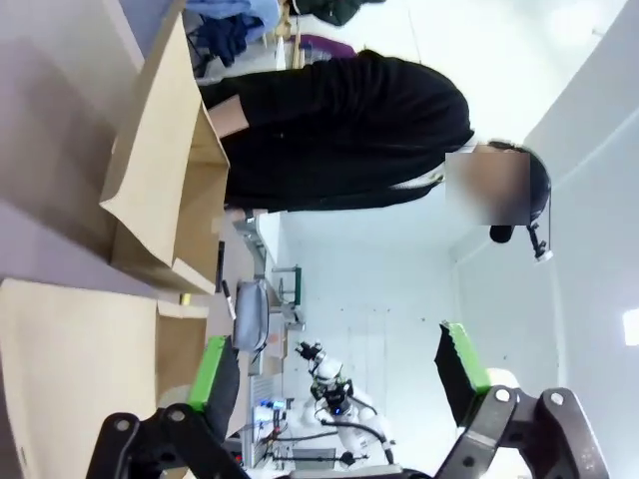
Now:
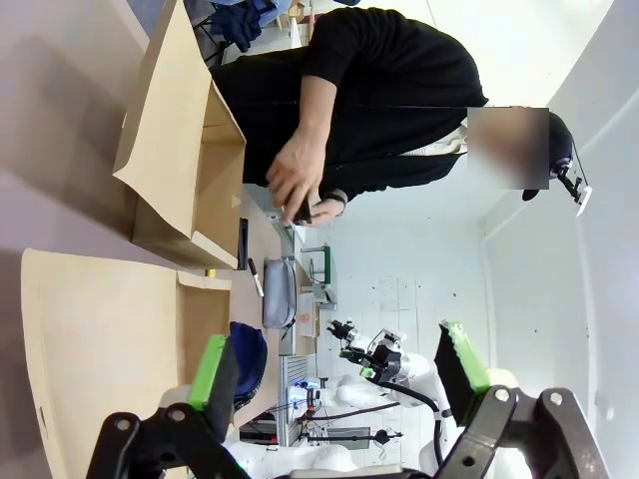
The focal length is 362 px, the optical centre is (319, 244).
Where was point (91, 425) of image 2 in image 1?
[72, 463]
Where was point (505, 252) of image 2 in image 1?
[476, 280]
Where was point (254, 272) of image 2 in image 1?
[227, 295]
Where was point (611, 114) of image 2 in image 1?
[590, 148]
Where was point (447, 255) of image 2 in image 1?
[417, 281]
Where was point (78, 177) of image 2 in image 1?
[59, 196]
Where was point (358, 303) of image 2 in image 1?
[327, 326]
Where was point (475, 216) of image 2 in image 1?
[447, 242]
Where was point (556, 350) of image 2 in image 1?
[524, 378]
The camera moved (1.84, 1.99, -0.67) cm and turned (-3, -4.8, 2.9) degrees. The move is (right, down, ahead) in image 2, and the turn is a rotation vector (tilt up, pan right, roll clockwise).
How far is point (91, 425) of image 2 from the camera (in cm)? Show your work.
Match in image 1: (72, 463)
Lens distortion: too large to triangulate
Estimated depth: about 21.3 cm
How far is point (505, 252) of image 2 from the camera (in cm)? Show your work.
Match in image 1: (476, 280)
Lens distortion: too large to triangulate
Estimated depth: about 334.0 cm
